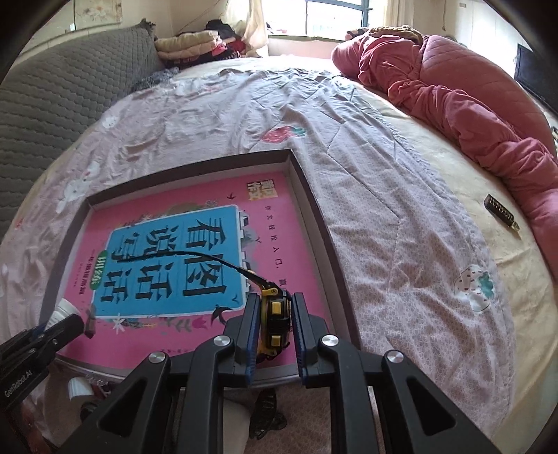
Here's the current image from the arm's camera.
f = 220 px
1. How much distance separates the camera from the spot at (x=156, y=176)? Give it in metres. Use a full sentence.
The estimated depth of the spot at (x=156, y=176) from the camera is 0.228 metres.
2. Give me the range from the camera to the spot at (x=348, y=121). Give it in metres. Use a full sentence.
The z-distance from the camera to the spot at (x=348, y=121) is 0.367 metres.
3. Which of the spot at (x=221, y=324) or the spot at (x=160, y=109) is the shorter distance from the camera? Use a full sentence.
Depth-wise, of the spot at (x=221, y=324) and the spot at (x=160, y=109), the nearer is the spot at (x=221, y=324).
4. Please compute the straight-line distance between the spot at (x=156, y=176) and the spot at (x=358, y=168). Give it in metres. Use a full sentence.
Between the spot at (x=156, y=176) and the spot at (x=358, y=168), the distance is 0.268 metres.
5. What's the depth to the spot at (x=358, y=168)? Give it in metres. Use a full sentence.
The depth of the spot at (x=358, y=168) is 0.271 metres.
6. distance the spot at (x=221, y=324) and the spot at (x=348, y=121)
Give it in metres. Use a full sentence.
The segment joining the spot at (x=221, y=324) and the spot at (x=348, y=121) has a length of 0.421 metres.
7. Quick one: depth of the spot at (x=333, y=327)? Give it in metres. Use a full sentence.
The photo places the spot at (x=333, y=327) at a depth of 0.144 metres.
